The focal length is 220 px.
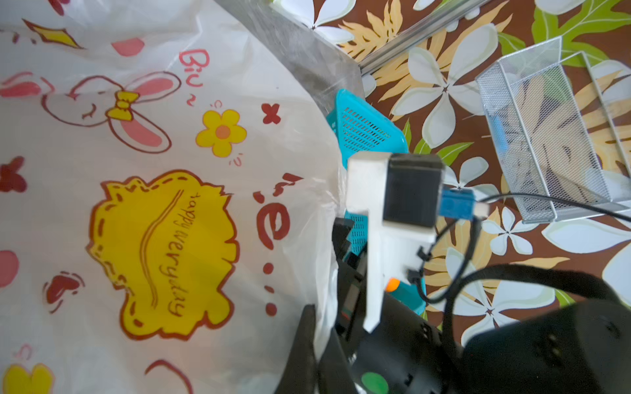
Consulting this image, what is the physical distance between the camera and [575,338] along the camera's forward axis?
78 mm

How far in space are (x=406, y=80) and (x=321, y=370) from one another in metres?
0.698

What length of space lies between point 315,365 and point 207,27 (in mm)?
247

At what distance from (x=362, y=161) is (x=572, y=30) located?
24.07 inches

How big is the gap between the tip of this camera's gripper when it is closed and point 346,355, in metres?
0.039

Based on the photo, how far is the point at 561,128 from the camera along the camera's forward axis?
1.382 feet

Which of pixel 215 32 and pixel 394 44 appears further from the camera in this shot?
pixel 394 44

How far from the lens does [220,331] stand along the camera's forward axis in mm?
107

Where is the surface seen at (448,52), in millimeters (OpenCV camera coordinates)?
(331, -329, 543)

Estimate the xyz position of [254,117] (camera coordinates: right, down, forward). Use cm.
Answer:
(-4.6, -5.6, 17.1)

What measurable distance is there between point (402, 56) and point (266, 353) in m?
0.727

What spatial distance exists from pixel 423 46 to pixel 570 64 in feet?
0.953

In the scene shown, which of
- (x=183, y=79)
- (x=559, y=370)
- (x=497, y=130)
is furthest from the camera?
(x=497, y=130)

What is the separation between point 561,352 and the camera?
0.080m

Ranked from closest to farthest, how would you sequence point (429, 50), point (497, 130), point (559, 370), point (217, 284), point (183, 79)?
point (559, 370) < point (217, 284) < point (183, 79) < point (497, 130) < point (429, 50)

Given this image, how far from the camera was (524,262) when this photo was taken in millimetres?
462

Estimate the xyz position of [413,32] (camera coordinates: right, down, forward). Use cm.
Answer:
(25.7, -39.3, 57.0)

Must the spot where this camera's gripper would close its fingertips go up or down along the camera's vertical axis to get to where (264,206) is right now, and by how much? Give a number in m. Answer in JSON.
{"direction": "up", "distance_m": 0.044}

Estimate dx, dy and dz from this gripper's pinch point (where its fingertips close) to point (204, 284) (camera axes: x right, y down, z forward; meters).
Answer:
(-0.059, -0.005, 0.024)

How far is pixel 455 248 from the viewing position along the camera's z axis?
549mm

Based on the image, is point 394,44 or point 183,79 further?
point 394,44

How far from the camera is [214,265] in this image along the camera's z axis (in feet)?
0.398

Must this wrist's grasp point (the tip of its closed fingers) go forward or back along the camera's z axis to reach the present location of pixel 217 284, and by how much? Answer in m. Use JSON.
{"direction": "forward", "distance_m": 0.023}

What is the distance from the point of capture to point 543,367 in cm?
8.3

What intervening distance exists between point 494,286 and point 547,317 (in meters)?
0.534

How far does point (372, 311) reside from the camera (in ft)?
0.412

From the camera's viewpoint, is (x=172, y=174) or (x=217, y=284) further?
(x=172, y=174)
